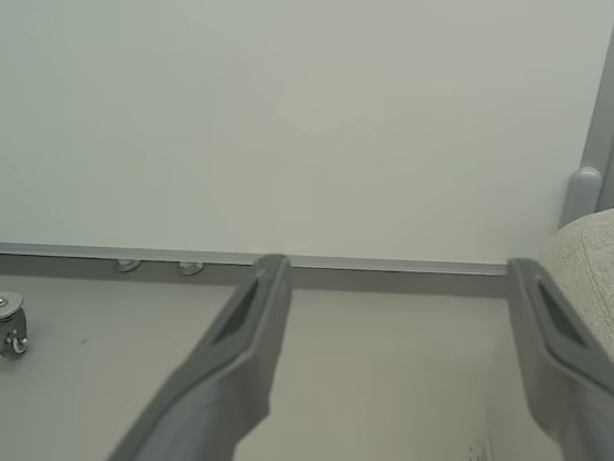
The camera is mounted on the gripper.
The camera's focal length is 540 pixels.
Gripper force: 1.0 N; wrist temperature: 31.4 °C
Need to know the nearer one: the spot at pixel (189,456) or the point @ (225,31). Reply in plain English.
The spot at pixel (189,456) is closer to the camera.
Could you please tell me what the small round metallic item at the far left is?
It looks like a caster wheel.
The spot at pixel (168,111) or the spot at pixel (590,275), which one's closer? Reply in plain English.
The spot at pixel (590,275) is closest.
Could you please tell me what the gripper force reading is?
It is 1.0 N.
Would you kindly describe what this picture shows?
A robot's gripper is held open in front of a large, pale, blank panel, with a plain floor below and a textured off-white object at the right.
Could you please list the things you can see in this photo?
I can see two grey gripper fingers, a large pale panel with a metal edge, a caster wheel, a grey post, a textured off-white object and a plain floor.
